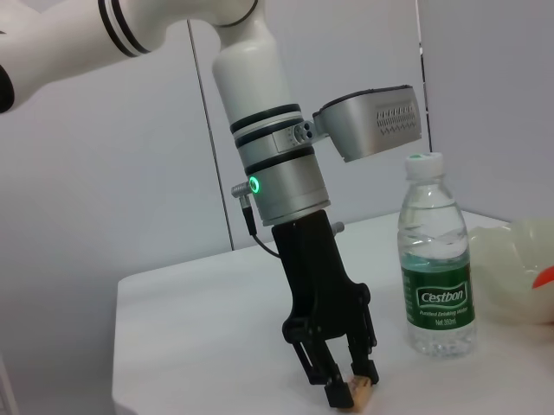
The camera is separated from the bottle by 44.8 cm.
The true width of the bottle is 5.7 cm.
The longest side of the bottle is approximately 18.0 cm.
